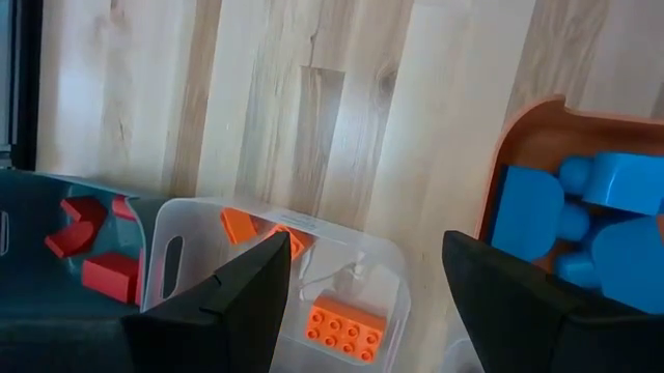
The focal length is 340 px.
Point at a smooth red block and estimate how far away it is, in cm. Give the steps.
Position in the image: (70, 242)
Edge pixels: (53, 251), (94, 230)
Size in the image = √((94 − 53)² + (251 − 230)²) = 46 px
Real size ≈ 4.7 cm
Distance = focal length × real size ÷ size in the image = 340 × 4.7 ÷ 46 = 34.7 cm
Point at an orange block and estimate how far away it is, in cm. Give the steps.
Position in the image: (344, 327)
Edge pixels: (310, 315), (379, 341)
Size in the image = √((379 − 310)² + (341 − 315)²) = 74 px
Real size ≈ 6.2 cm
Distance = focal length × real size ÷ size in the image = 340 × 6.2 ÷ 74 = 28.5 cm
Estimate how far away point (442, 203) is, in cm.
27.4
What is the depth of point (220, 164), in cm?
32.8
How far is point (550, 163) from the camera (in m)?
0.244
